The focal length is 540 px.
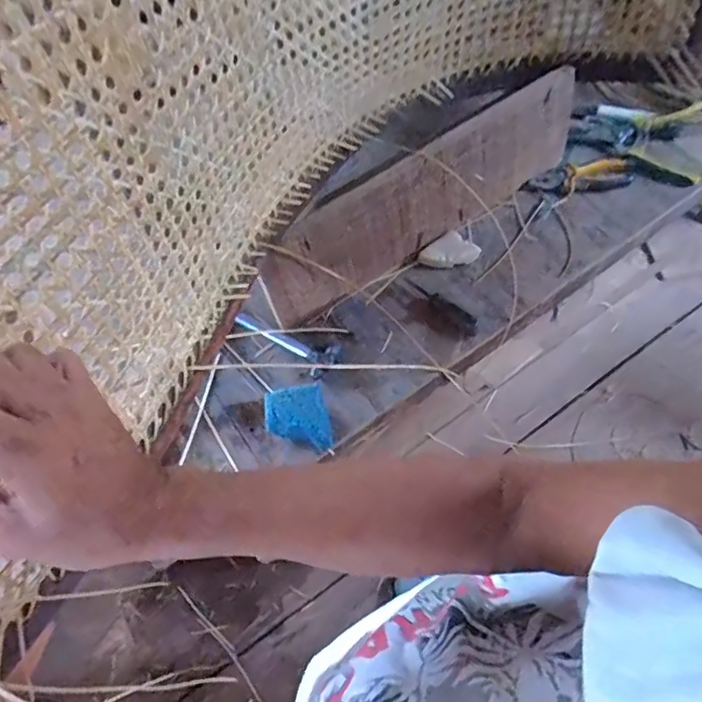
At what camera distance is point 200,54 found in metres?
0.426

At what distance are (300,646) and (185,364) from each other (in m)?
0.986

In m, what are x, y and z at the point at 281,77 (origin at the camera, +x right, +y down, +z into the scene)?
(-0.067, -0.266, 0.529)

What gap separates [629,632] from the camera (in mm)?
198

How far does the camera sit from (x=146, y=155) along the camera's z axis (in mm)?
399

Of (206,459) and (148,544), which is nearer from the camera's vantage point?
(148,544)

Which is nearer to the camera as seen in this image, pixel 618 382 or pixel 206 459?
pixel 206 459

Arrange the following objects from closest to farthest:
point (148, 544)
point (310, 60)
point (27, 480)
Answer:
point (27, 480) < point (148, 544) < point (310, 60)

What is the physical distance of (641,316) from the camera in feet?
5.114

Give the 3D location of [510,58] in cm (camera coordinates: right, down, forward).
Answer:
(22.1, -40.4, 75.1)

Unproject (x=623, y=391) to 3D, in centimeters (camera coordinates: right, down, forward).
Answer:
(69.9, 10.4, 139.2)

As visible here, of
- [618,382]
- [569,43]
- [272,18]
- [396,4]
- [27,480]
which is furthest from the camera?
[618,382]

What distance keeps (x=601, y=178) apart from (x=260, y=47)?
0.557 m

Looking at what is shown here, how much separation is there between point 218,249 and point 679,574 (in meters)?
0.449

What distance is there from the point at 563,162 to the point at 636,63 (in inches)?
5.82

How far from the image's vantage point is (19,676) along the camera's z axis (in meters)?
1.084

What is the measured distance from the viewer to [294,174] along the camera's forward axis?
628 millimetres

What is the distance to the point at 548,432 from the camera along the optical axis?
4.413ft

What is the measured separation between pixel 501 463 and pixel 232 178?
351 millimetres

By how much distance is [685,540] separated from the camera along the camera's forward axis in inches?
7.96

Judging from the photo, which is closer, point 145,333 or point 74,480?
point 74,480

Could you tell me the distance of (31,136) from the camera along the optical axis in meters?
0.313

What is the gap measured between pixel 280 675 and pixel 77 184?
118.9 cm
